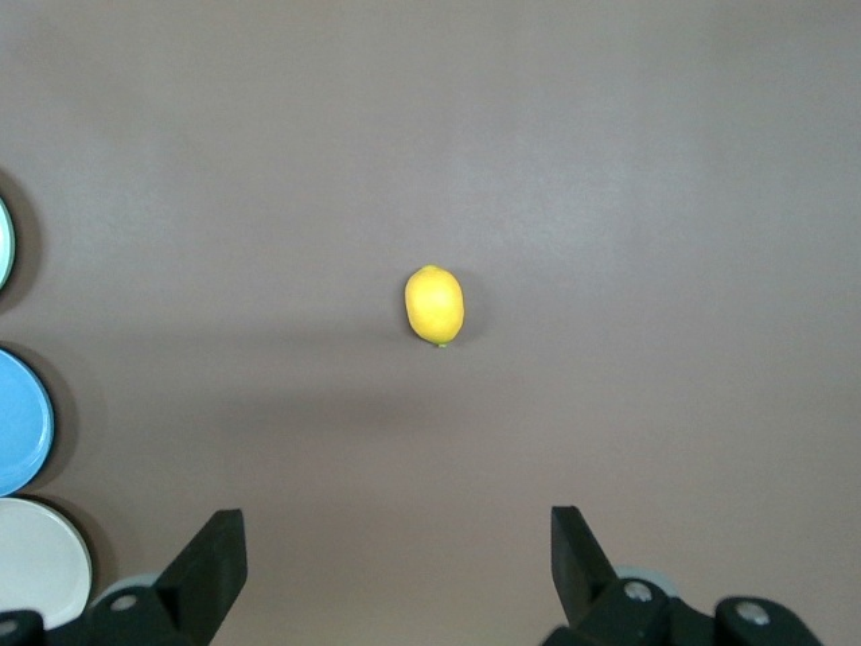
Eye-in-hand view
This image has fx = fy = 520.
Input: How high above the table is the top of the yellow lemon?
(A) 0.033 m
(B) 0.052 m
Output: B
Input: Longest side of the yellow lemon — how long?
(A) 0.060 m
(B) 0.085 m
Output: B
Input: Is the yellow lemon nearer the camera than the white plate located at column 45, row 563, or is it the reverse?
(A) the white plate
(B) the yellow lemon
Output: B
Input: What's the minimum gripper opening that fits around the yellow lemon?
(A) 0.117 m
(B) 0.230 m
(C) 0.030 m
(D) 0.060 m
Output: D
